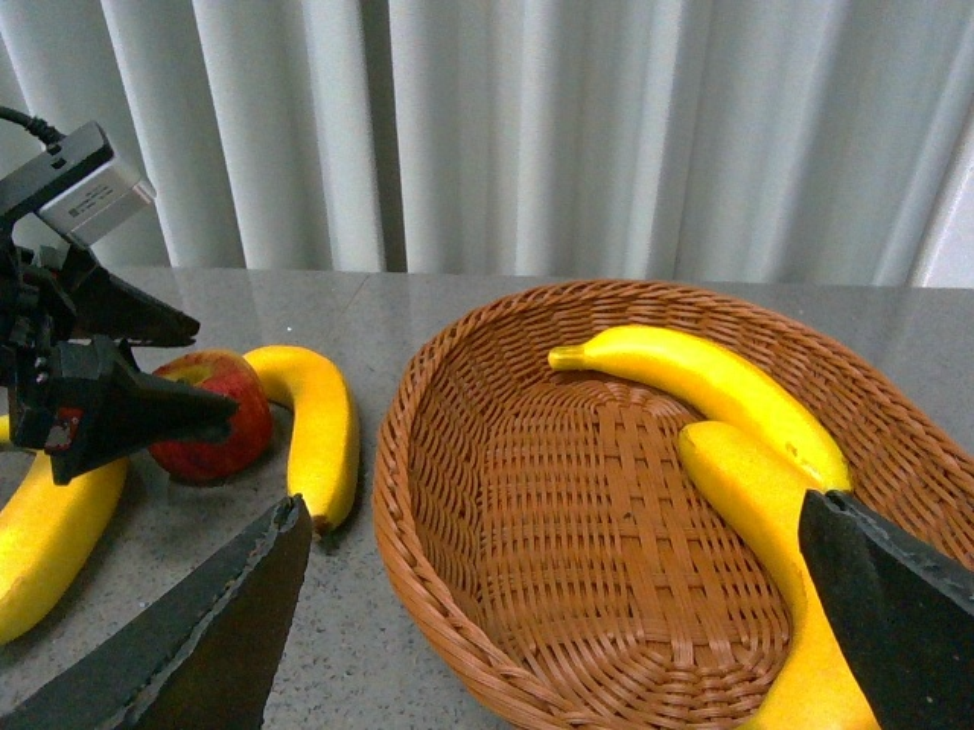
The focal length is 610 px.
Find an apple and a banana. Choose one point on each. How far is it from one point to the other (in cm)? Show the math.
Apple: pixel (221, 371), depth: about 33.6 cm
Banana: pixel (722, 384), depth: about 35.2 cm
Gap in the image plane: about 28.5 cm
Depth gap = 35.2 - 33.6 = 1.6 cm
Distance = sqrt(gap in the image plane^2 + depth gap^2) = sqrt(28.5^2 + 1.6^2) = 28.5 cm
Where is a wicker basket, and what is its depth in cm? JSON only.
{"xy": [556, 555], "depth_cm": 28.3}
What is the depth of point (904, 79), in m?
0.54
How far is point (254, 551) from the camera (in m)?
0.08
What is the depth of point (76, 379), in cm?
23.5
